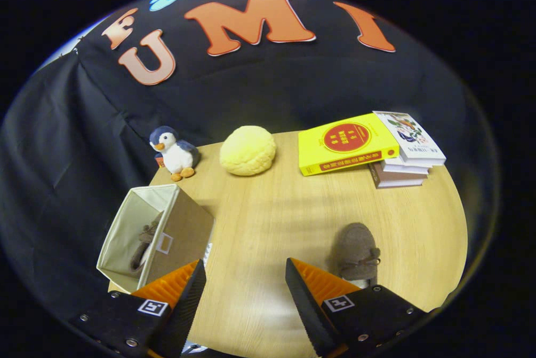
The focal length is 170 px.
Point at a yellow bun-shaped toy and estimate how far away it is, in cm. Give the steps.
Pixel: (249, 146)
Edges: (220, 150), (275, 150)
Span in the image = 275 − 220 = 55 px
Physical span ≈ 15.3 cm
Distance from the camera = focal length × physical span ÷ span in the image = 170 × 15.3 ÷ 55 = 47.3 cm
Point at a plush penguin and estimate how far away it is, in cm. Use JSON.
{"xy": [181, 154], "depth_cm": 57.4}
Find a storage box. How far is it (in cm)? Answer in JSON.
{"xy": [185, 225], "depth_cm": 34.4}
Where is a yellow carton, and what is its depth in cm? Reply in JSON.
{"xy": [349, 142], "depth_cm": 37.6}
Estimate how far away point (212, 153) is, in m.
0.679
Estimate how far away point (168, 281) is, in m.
0.101
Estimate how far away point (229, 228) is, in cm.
43.7
